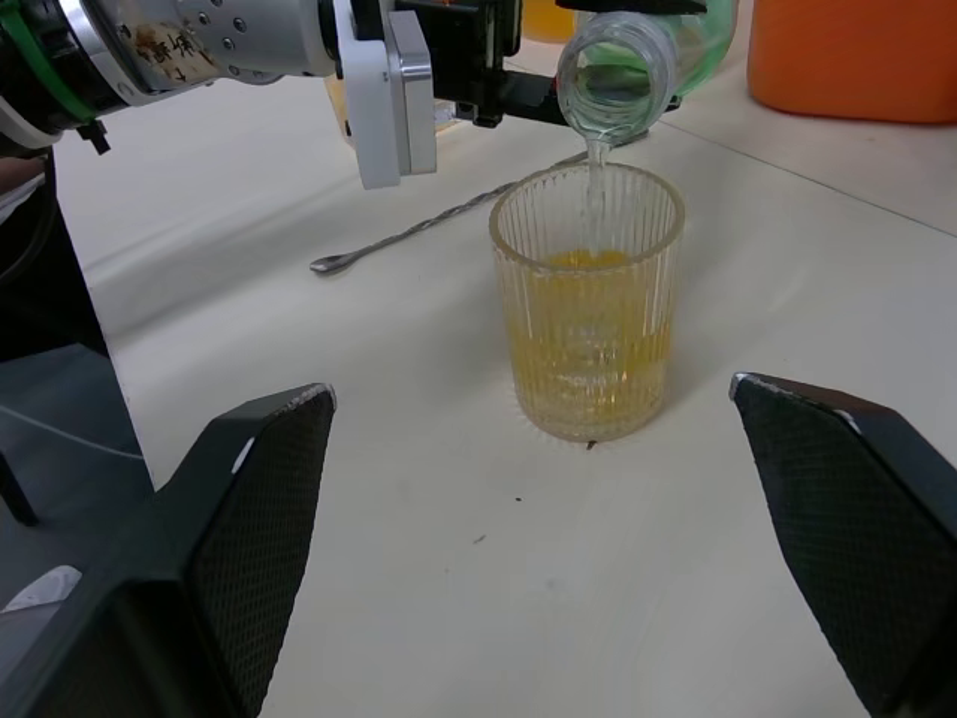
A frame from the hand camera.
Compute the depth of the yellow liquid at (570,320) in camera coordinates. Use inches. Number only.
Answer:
8.3
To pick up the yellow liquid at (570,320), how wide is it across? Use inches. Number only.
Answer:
2.4
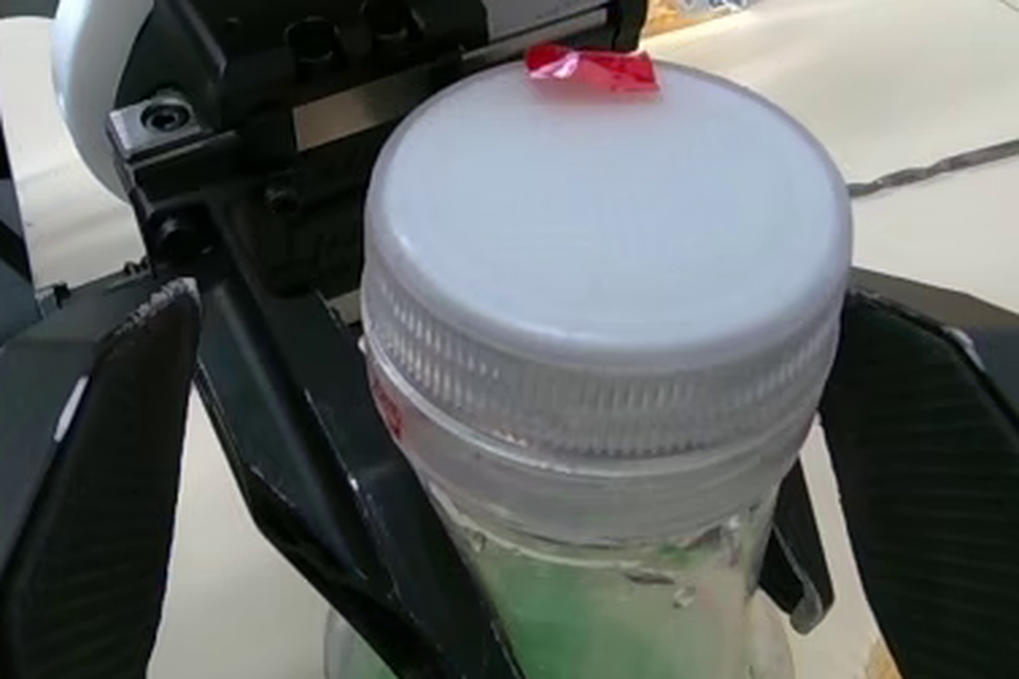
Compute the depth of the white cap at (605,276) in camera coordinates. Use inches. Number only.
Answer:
3.1
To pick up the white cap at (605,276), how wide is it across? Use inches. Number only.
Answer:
1.5
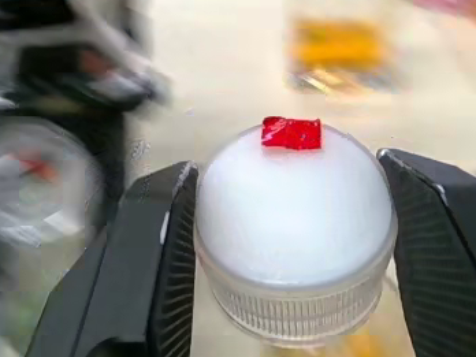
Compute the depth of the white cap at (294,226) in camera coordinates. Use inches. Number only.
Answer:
3.4
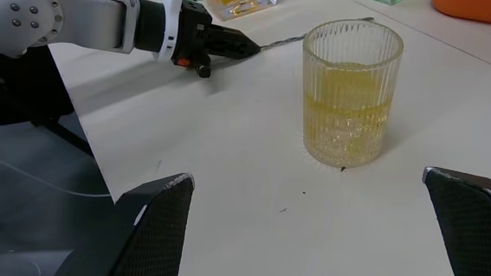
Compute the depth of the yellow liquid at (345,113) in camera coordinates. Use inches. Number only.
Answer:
9.7
